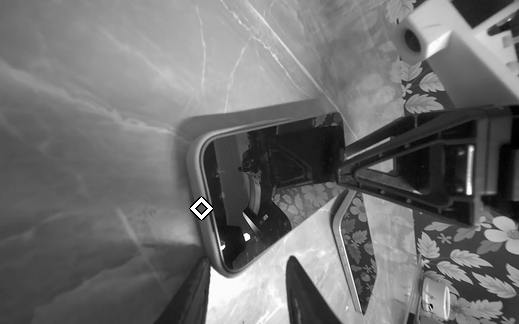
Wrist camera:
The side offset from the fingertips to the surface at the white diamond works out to 22 mm left.
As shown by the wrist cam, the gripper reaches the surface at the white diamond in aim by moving up.
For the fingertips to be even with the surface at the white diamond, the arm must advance 9 mm.
